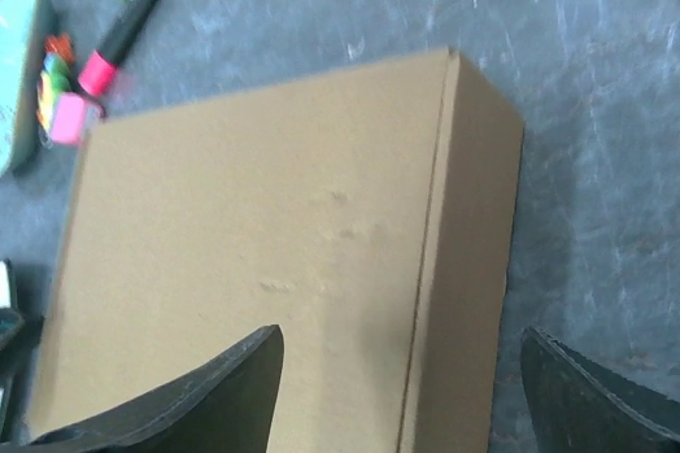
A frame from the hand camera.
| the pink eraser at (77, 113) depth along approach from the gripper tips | 291 millimetres |
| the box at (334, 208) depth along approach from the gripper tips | 56 millimetres |
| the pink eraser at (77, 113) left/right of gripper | Left |
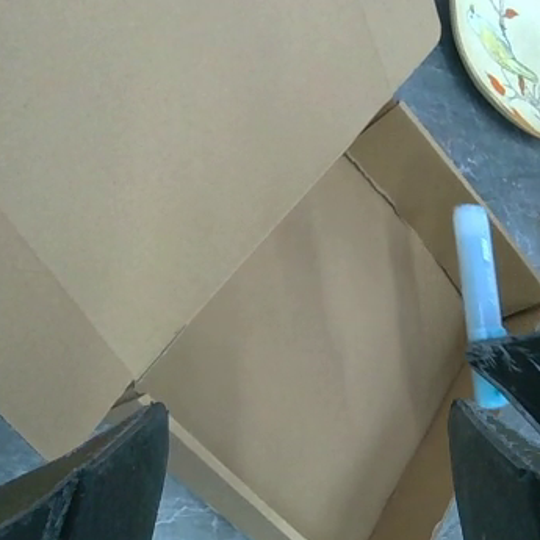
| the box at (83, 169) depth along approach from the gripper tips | 119 millimetres |
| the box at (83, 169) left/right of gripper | Left |
